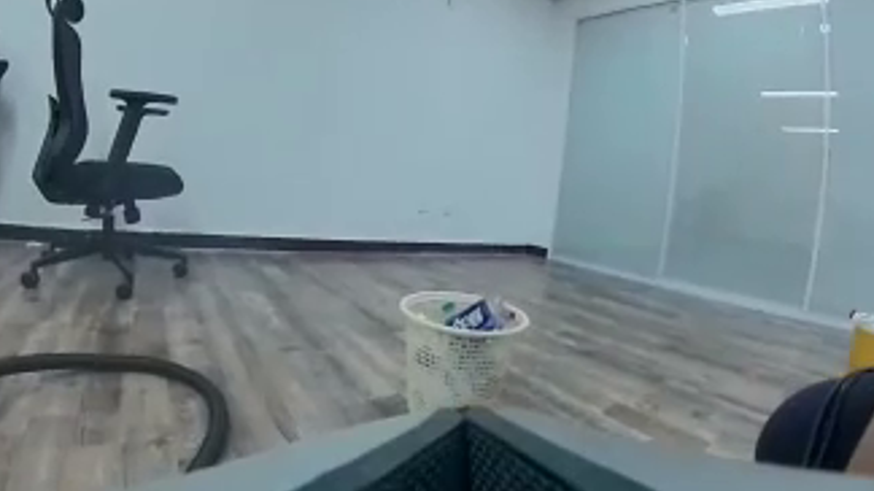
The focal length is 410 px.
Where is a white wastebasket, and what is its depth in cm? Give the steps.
Position in the image: (459, 338)
Edges: (405, 355), (510, 348)
Size in the image = sqrt((510 - 405)**2 + (355 - 348)**2) = 105 px
Actual size ~ 20.3 cm
Distance = focal length * actual size / size in the image = 410 * 20.3 / 105 = 79.3 cm
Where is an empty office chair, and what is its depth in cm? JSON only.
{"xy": [130, 182], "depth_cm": 134.4}
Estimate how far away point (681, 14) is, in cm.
305.5
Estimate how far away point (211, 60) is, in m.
2.13
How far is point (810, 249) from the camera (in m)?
2.23
